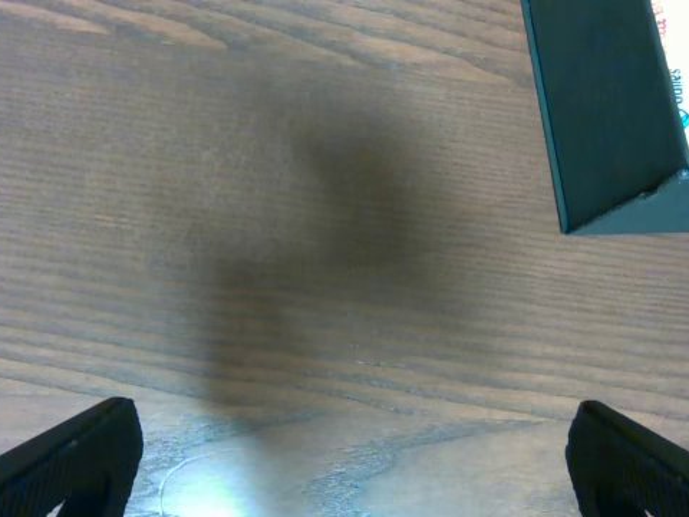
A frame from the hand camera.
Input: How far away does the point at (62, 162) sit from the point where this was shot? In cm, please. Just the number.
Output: 22.4
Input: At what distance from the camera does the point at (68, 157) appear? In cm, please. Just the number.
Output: 22.5
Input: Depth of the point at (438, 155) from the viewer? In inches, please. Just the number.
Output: 9.7
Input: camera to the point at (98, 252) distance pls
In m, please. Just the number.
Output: 0.216
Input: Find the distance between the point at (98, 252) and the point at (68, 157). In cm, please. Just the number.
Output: 5.0
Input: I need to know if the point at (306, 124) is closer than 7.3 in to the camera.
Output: no
